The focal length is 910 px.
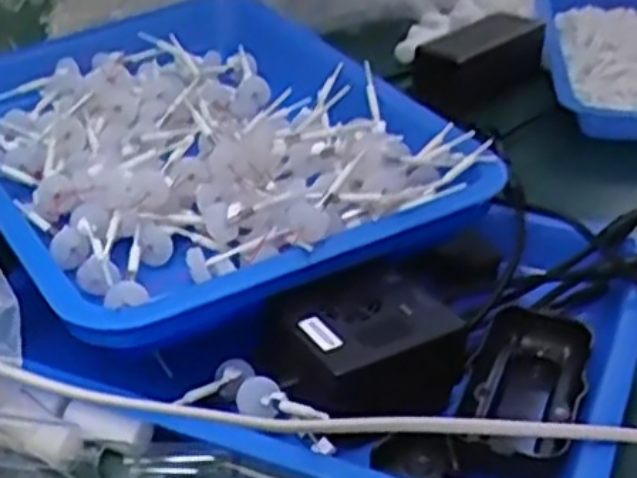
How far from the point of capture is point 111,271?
44.5 centimetres

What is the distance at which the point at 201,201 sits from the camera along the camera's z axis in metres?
0.48

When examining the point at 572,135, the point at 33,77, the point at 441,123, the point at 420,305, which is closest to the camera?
the point at 420,305

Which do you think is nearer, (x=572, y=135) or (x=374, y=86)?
(x=374, y=86)

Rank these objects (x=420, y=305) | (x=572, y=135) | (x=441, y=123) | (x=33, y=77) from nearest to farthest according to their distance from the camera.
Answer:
1. (x=420, y=305)
2. (x=441, y=123)
3. (x=33, y=77)
4. (x=572, y=135)

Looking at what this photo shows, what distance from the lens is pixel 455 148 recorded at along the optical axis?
1.713 ft

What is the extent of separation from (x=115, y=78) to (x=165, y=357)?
0.611 feet

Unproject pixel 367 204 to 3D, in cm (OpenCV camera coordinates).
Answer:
(2.5, -1.8, 46.4)

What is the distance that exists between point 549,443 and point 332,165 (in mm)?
190

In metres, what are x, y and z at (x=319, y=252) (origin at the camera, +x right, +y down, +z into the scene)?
(0.000, 0.007, 0.445)

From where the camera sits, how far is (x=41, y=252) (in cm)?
44.2

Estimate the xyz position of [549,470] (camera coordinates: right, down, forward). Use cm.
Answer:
(9.9, 10.0, 39.2)

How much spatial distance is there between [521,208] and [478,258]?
4.3cm

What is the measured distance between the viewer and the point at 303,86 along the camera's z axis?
0.61 metres

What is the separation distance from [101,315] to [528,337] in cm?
22.5

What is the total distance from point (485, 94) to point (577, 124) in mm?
100

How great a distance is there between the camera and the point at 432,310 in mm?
439

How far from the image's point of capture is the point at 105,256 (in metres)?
0.45

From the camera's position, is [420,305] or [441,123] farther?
[441,123]

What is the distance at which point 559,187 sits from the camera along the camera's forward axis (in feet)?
2.45

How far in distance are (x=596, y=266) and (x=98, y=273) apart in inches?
10.46

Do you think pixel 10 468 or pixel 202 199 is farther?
pixel 202 199

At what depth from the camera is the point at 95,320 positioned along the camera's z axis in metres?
0.40
